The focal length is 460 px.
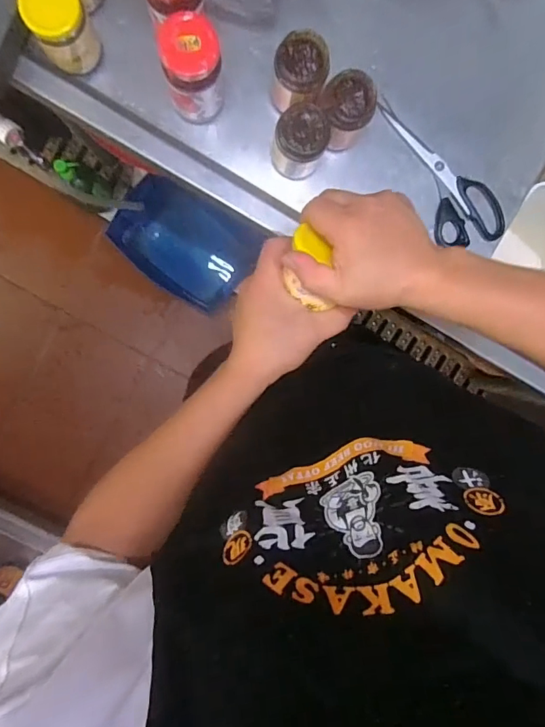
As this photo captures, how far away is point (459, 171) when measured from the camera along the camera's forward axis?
2.131 ft

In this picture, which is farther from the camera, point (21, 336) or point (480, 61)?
point (21, 336)

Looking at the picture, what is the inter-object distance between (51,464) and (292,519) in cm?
132.3

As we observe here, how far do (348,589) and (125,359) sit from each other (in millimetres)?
1283

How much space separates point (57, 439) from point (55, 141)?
34.63 inches

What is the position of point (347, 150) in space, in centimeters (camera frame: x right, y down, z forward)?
(10.6, -30.0, 64.3)

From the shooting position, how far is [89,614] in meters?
0.278

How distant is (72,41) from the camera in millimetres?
548

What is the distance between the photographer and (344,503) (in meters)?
0.287

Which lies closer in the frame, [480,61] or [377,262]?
[377,262]

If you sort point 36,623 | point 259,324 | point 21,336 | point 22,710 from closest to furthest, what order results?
point 22,710
point 36,623
point 259,324
point 21,336

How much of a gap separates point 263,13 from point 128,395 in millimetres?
1094

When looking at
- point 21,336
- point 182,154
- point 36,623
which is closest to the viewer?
point 36,623

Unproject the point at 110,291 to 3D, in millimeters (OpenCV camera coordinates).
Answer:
(-496, -221, 1395)

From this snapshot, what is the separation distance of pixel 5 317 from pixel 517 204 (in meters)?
1.389

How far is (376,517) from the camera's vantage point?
10.49 inches

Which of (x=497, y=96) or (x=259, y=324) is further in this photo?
(x=497, y=96)

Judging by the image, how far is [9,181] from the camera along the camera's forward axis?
59.47 inches

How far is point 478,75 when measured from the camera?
626mm

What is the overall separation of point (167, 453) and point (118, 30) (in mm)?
563

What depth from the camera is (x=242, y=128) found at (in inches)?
24.82

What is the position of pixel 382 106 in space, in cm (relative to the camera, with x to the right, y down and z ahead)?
(15.3, -35.6, 63.2)

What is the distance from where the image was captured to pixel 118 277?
54.69 inches
